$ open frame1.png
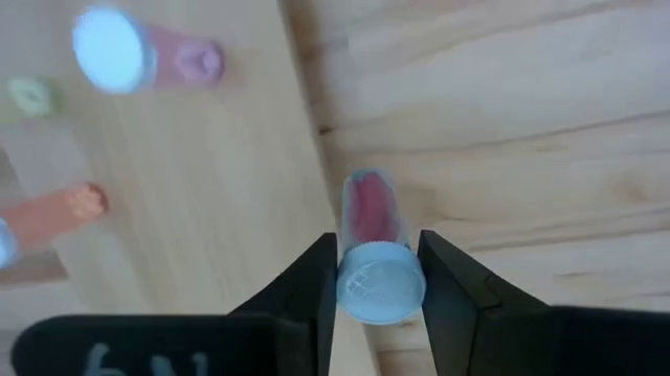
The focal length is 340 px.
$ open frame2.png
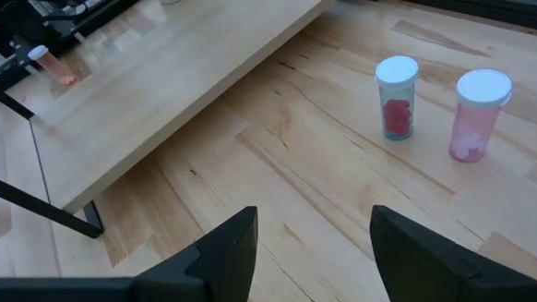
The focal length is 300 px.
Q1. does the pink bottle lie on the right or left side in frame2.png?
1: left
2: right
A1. 2

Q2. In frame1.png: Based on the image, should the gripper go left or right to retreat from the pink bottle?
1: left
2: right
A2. 2

